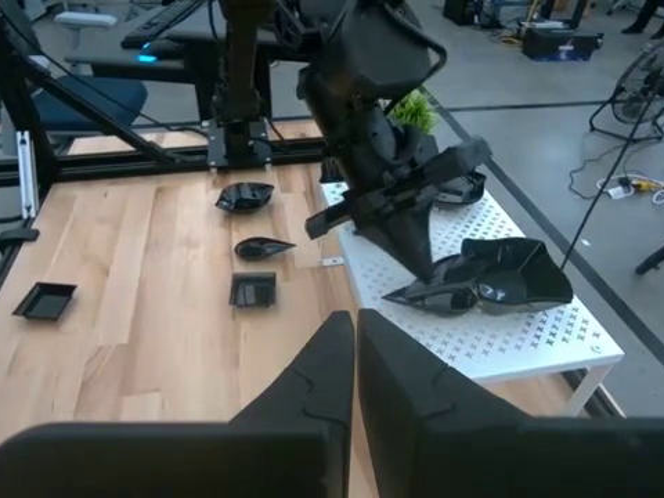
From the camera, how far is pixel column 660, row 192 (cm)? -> In this image, the depth of pixel column 660, row 192 is roughly 259.9 centimetres.
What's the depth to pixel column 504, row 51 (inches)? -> Pixel column 504, row 51 appears at a camera distance of 169.9 inches.
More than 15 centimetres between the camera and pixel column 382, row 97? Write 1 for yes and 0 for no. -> 1
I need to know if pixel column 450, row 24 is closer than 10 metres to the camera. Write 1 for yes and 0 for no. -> 1
